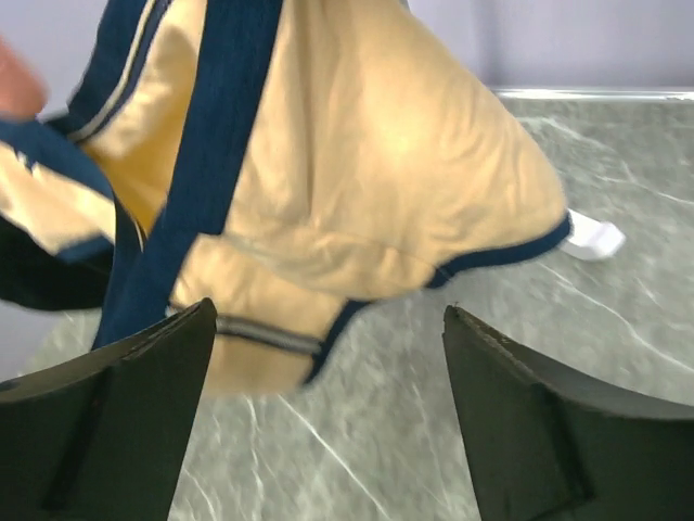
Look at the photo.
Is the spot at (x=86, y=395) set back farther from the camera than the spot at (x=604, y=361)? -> no
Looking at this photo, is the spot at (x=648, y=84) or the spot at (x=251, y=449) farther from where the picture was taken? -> the spot at (x=648, y=84)
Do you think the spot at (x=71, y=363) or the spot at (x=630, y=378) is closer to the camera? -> the spot at (x=71, y=363)
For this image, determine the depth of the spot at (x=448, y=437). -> 31.8 cm
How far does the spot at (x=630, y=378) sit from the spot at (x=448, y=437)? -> 13.8 cm
